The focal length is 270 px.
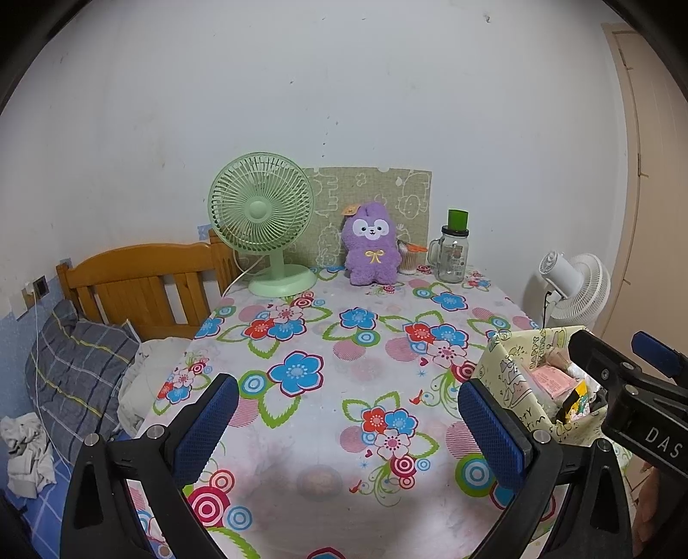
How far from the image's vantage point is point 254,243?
1.674 ft

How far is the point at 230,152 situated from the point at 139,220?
38.8 cm

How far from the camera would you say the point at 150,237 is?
2.213 feet

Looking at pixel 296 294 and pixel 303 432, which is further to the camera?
pixel 296 294

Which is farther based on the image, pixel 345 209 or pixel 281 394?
pixel 345 209

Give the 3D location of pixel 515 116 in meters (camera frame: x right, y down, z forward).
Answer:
(0.542, -0.591, 0.563)

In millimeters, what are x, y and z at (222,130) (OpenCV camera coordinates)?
(-345, -472, 563)

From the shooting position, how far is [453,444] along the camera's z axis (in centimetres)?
25.9

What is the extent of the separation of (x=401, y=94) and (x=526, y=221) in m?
0.582

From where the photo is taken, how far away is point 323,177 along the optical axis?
2.161ft

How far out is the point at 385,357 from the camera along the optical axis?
1.340 ft

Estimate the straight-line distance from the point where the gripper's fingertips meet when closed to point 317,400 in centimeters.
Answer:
22.9

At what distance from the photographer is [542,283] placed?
843 millimetres

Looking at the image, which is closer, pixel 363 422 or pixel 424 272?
pixel 363 422

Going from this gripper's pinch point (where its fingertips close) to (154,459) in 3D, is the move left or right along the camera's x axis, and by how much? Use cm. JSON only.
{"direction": "left", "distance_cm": 5.4}

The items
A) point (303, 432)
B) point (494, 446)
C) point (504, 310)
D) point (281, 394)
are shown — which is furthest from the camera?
point (504, 310)

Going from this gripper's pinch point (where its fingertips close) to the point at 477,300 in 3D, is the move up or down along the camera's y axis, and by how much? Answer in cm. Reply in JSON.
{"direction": "up", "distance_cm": 3.4}

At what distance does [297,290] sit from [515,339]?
47.6 cm

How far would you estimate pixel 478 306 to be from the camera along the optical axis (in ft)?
1.790

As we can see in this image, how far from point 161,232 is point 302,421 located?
75.0cm

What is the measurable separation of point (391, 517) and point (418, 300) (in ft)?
1.492

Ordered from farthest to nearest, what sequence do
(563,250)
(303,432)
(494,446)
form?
(563,250)
(303,432)
(494,446)

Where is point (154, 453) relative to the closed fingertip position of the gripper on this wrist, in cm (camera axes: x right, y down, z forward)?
(-5.6, 1.0, -7.8)

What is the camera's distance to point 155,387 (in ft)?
1.379

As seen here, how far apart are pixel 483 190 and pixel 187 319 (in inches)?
41.55

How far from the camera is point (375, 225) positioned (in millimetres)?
649

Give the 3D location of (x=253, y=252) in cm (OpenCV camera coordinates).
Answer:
(-19.9, -10.3, 53.6)
